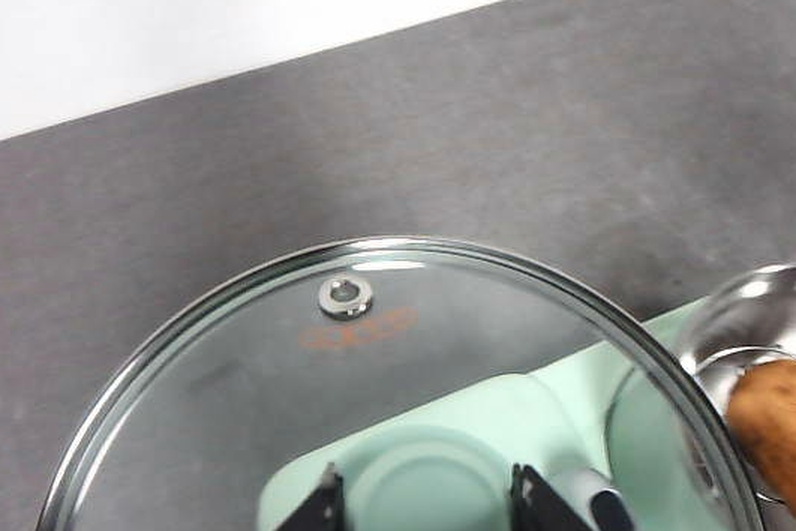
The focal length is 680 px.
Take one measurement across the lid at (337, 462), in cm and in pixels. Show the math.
True size ~ 15.2 cm
Opposite edges: (62, 462), (739, 462)
Apparent size = 739 - 62 = 677 px
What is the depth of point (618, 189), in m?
0.515
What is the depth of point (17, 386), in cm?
42.0
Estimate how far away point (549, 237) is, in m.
0.494
